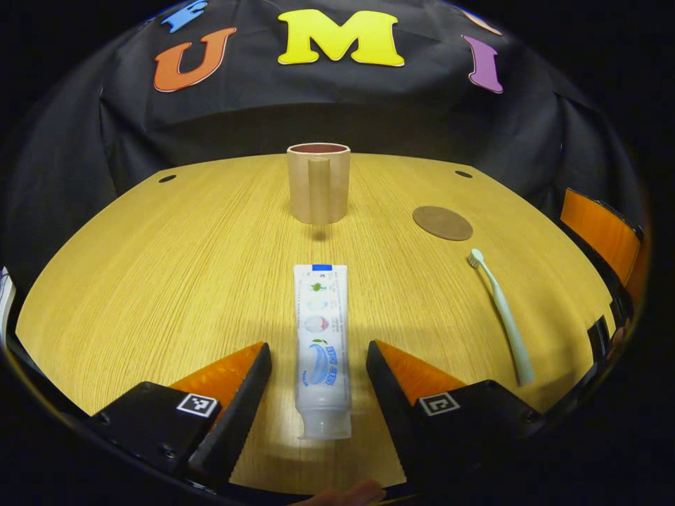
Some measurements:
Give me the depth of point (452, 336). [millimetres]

154

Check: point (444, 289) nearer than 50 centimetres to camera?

Yes.

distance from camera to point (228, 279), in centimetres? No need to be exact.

19

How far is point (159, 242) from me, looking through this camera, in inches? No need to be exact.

9

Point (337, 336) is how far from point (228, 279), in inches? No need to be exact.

5

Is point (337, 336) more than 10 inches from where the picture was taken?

No.

